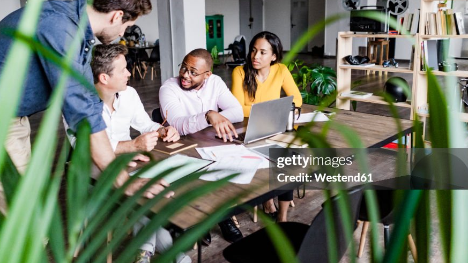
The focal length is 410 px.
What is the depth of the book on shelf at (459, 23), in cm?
464.1
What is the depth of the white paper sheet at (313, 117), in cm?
300.9
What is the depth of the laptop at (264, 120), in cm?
249.4
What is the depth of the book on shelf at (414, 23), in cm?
512.1
